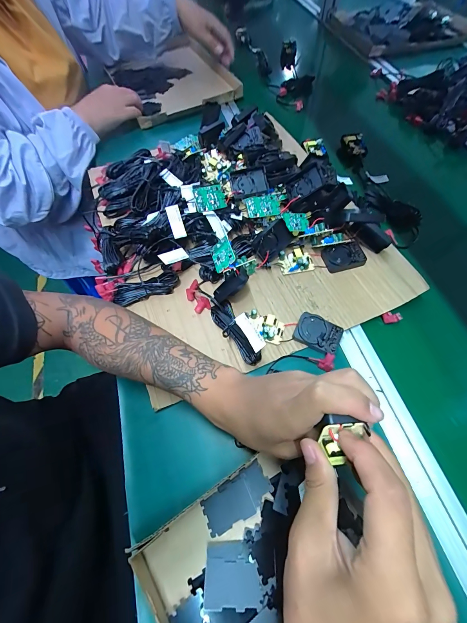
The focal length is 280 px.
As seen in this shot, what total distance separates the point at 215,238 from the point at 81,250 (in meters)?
0.487

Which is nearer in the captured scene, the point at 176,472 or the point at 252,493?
the point at 252,493

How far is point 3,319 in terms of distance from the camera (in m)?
0.252

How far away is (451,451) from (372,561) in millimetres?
1019

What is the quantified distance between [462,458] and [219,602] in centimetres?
96.5

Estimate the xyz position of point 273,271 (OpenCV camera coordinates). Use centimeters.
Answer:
(6.2, -6.2, 42.9)

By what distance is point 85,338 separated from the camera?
12.48 inches

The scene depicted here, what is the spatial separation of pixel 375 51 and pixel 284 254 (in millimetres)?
800

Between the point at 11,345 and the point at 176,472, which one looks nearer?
the point at 11,345

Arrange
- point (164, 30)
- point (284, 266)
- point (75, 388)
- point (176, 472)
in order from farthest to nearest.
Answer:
point (164, 30) > point (75, 388) > point (284, 266) > point (176, 472)

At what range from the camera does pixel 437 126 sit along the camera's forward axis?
0.592 m

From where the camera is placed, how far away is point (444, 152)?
24.17 inches

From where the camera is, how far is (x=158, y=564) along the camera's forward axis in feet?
0.894

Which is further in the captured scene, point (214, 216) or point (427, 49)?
point (427, 49)

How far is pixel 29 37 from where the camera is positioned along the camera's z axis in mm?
510

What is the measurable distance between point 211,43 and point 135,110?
281mm

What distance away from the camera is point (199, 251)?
43.8 centimetres

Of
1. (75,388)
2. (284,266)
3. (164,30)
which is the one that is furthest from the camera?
(164,30)

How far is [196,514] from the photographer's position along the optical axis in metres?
0.291

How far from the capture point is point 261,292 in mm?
420

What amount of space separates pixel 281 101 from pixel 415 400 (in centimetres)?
107.8

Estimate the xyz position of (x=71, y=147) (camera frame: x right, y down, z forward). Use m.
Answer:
(-0.315, -0.318, 0.536)

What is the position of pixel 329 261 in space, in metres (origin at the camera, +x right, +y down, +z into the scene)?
(0.148, -0.078, 0.426)
